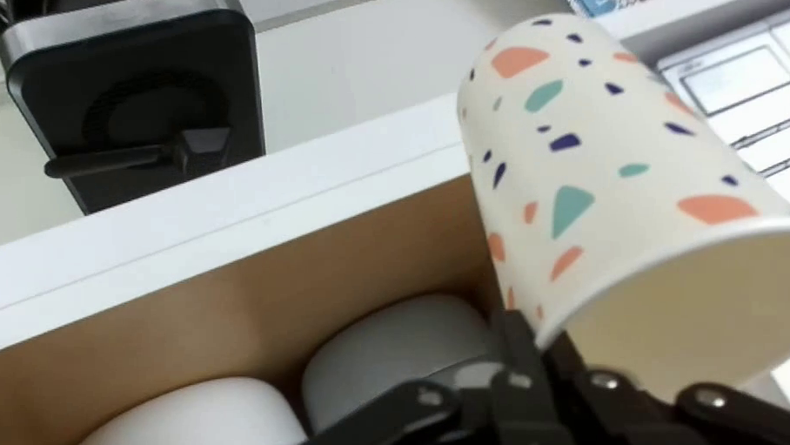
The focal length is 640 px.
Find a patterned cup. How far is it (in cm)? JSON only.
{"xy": [610, 153], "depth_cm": 15.7}
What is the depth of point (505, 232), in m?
0.175
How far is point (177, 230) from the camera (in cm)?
31.4
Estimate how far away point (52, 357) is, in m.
0.313
